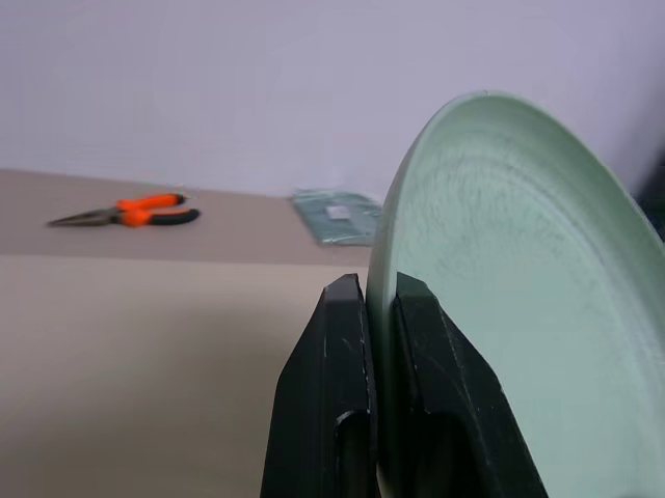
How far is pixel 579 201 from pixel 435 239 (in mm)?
106

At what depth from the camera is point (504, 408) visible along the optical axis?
2.42 inches

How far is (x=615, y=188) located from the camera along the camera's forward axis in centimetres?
19.8

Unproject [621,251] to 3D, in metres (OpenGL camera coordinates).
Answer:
(0.141, 0.000, -0.199)

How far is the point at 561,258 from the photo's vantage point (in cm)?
18.1

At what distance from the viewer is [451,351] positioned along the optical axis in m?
0.067

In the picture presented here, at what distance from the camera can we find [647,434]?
0.173 meters

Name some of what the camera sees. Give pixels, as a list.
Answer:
- clear plastic bag [333, 212]

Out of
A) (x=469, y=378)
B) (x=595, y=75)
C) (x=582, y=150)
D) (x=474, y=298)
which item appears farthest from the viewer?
(x=595, y=75)

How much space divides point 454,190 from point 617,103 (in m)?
0.938

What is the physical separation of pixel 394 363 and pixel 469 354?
1.3 cm

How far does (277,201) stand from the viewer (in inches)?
25.43

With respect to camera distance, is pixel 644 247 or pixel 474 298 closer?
pixel 474 298

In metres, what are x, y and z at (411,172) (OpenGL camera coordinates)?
(0.020, 0.019, -0.103)

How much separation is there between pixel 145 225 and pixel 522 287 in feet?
1.397

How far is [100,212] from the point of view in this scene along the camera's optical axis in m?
0.453

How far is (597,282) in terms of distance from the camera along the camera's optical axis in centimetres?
19.2

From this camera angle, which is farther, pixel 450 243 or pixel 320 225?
pixel 320 225
